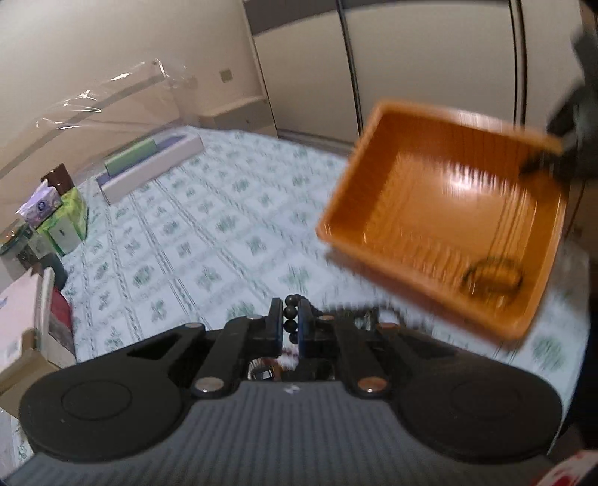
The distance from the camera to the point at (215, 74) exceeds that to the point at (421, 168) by 1344 mm.
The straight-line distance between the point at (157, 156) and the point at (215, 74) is 1307 mm.
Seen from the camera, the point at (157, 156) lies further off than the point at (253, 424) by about 719 mm.
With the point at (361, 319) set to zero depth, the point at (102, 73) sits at 919 mm.
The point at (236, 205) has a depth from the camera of 521 mm.
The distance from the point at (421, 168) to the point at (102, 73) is 1823 mm.
